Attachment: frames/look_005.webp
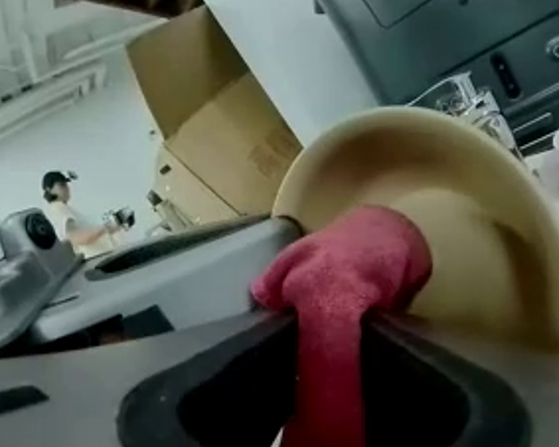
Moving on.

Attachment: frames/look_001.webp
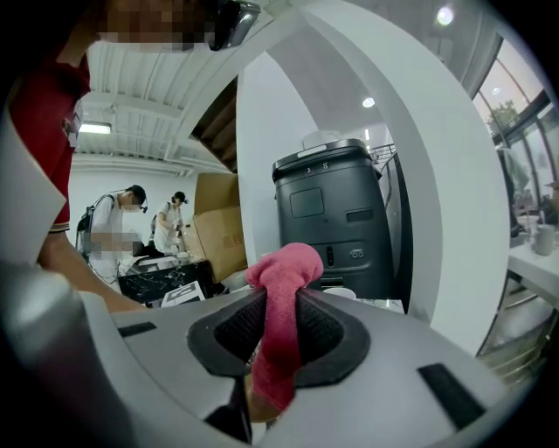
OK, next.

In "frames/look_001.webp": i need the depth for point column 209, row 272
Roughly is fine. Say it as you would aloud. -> thirty inches
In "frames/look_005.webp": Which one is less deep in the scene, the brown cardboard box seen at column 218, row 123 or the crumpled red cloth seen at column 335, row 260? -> the crumpled red cloth
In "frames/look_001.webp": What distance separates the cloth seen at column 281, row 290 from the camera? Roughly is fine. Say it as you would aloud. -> four inches
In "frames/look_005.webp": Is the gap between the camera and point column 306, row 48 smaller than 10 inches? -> nope
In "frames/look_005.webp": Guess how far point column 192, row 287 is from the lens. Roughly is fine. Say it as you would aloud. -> four inches
